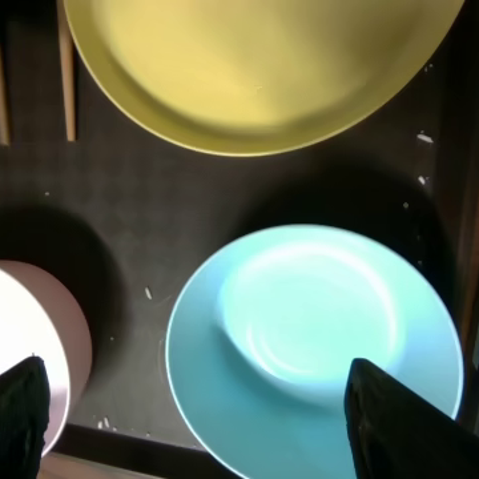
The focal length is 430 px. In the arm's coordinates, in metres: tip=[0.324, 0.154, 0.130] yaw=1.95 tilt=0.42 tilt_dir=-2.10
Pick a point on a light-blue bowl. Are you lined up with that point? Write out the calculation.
Light-blue bowl: at (304, 300)
Spot straight below the gripper: (260, 280)
Offset right in the picture ≈ 0.021 m
Offset up in the picture ≈ -0.009 m
Picture right, in the arm's axes = (cos(yaw), sin(yaw)) = (cos(1.95), sin(1.95)) = (-0.370, 0.929)
Picture up, in the arm's axes = (-sin(yaw), cos(yaw)) = (-0.929, -0.370)
Move = offset right × picture right + offset up × picture up = 0.021 × (-0.370, 0.929) + (-0.009) × (-0.929, -0.370) = (0.001, 0.023) m
Target = tip + move = (0.324, 0.154) + (0.001, 0.023) = (0.325, 0.177) m
Distance to move = √(0.001² + 0.023²) = 0.023 m
Lined up (within 0.02 m)? 0.023 ≥ 0.02, so no
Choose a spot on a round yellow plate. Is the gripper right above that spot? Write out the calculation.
Round yellow plate: at (244, 77)
Spot straight below the gripper: (260, 280)
Offset right in the picture ≈ -0.010 m
Offset up in the picture ≈ 0.101 m
Picture right, in the arm's axes = (cos(yaw), sin(yaw)) = (cos(1.95), sin(1.95)) = (-0.370, 0.929)
Picture up, in the arm's axes = (-sin(yaw), cos(yaw)) = (-0.929, -0.370)
Move = offset right × picture right + offset up × picture up = -0.010 × (-0.370, 0.929) + 0.101 × (-0.929, -0.370) = (-0.090, -0.047) m
Target = tip + move = (0.324, 0.154) + (-0.090, -0.047) = (0.234, 0.107) m
Distance to move = √((-0.090)² + (-0.047)²) = 0.102 m
Lined up (within 0.02 m)? 0.102 ≥ 0.02, so no
